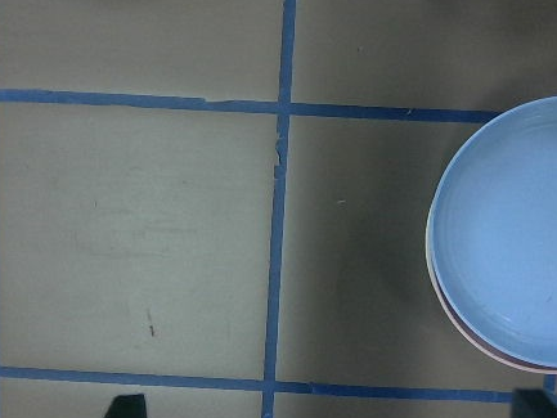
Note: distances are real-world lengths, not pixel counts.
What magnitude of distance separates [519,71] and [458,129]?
0.216 feet

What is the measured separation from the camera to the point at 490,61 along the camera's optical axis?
47.7 cm

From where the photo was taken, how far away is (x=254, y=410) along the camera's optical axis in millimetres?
530

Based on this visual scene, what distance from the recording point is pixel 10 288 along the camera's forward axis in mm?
515

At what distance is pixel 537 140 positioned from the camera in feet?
1.54

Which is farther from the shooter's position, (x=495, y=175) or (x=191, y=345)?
(x=191, y=345)

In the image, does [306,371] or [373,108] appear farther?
[306,371]

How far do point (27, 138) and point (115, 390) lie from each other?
0.755 ft

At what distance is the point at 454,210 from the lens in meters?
0.48

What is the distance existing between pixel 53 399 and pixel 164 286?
0.14 m

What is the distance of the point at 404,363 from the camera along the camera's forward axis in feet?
1.71

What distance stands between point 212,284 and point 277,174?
0.360 ft

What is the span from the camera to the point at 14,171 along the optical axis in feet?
1.63

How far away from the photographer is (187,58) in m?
0.48

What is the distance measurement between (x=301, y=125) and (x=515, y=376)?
0.29 metres

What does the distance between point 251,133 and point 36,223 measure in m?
0.20

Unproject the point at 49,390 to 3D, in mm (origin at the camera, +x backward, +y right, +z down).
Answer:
(-530, -202, 160)

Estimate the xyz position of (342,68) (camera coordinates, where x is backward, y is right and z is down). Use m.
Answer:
(-0.480, 0.052, -0.114)

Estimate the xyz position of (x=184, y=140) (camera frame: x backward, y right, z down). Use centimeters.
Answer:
(-49.1, -7.7, -5.6)

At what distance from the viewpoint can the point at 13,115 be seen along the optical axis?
0.49 m
